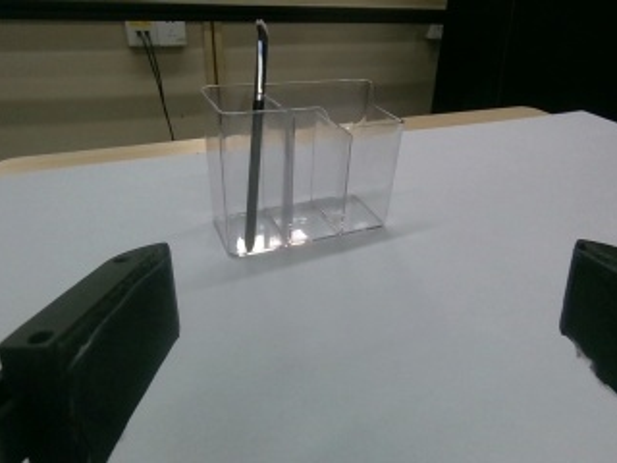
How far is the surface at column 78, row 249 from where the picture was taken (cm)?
Depth: 29.4 centimeters.

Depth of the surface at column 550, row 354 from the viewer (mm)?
Estimated at 229 millimeters.

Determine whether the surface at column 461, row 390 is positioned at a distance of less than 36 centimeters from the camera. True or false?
true

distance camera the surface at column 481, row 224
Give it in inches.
The depth is 13.5 inches.

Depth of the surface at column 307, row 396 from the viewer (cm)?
20.3 centimeters, roughly.

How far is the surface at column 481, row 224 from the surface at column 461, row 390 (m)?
~0.173 meters

